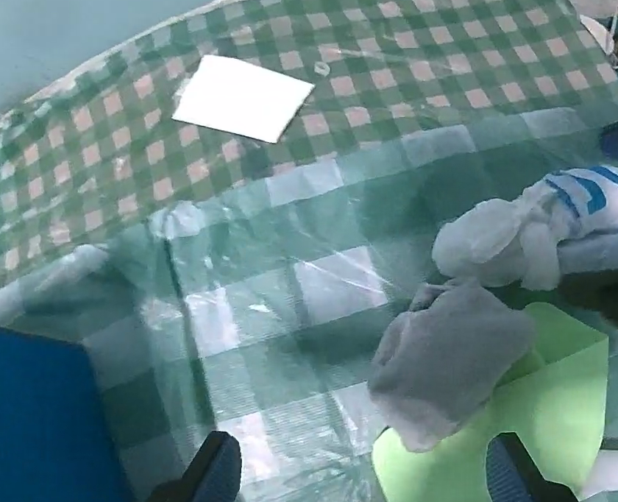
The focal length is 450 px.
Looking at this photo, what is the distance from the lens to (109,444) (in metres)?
0.19

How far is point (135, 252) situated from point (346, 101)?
47.8 centimetres

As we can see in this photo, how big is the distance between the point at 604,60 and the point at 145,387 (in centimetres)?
76.9

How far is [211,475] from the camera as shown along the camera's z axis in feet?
0.30

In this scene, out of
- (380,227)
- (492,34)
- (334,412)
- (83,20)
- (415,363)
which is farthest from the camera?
(492,34)

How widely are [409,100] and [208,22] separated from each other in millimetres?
344

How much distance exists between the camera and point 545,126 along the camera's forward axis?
8.40 inches

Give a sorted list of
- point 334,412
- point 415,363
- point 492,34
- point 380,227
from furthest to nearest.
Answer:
point 492,34 > point 380,227 > point 334,412 > point 415,363

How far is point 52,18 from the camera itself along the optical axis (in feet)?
1.78

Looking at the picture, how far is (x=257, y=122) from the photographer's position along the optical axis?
61.2 centimetres

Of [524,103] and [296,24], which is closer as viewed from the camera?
[524,103]

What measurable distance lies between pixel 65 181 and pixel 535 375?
722mm

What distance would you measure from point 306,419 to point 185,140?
21.54 inches

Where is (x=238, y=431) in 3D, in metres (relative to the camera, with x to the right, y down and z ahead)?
(-0.033, 0.079, 0.187)

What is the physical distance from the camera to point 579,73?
587 millimetres

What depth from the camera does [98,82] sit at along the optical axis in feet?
2.19

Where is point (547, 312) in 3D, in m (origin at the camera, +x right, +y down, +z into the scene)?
(0.109, 0.026, 0.185)

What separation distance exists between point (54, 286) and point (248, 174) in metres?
0.40

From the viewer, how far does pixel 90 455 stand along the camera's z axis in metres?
0.17

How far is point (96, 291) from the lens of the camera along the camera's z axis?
0.704 ft

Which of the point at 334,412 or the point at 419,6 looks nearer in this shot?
the point at 334,412

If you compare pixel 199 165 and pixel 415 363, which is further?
pixel 199 165

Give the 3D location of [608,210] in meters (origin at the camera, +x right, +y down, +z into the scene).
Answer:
(0.118, -0.020, 0.151)
